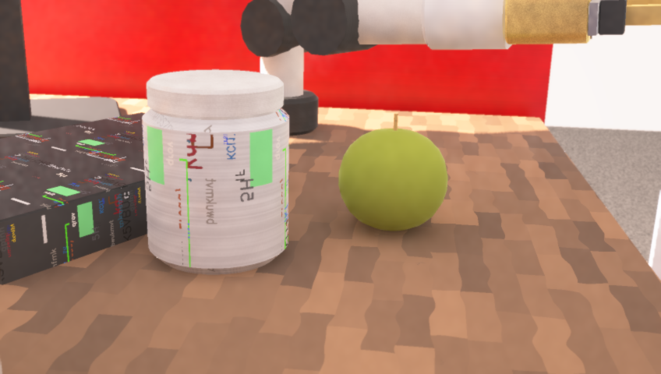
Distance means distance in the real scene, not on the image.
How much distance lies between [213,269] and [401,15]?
0.830ft

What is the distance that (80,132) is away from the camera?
556 mm

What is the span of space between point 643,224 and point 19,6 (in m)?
2.831

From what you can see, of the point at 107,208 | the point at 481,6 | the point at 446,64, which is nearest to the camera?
the point at 107,208

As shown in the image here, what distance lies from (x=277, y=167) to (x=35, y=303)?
0.135 m

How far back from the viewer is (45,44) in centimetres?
89.4

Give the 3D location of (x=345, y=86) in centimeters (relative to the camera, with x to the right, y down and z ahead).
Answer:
(1.8, -11.6, 86.6)

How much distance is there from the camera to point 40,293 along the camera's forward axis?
370 millimetres

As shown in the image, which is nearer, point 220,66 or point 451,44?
point 451,44

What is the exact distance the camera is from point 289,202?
1.695 feet

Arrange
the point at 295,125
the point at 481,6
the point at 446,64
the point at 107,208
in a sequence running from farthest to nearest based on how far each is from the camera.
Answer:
the point at 446,64 > the point at 295,125 > the point at 481,6 > the point at 107,208

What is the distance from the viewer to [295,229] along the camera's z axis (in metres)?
0.465

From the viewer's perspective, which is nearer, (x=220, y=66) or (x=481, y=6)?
(x=481, y=6)

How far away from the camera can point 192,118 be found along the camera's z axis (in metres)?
0.372

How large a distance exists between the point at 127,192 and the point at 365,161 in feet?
0.456

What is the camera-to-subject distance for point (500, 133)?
739mm

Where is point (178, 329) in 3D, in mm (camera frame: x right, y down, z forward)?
(-68, 64, 337)

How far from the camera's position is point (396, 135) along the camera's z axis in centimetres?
44.7

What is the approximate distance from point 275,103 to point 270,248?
0.255 feet

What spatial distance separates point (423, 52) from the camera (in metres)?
0.845

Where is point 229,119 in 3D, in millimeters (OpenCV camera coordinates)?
(-50, -33, 373)

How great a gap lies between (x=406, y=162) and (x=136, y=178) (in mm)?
160

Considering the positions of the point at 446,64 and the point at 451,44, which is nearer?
the point at 451,44
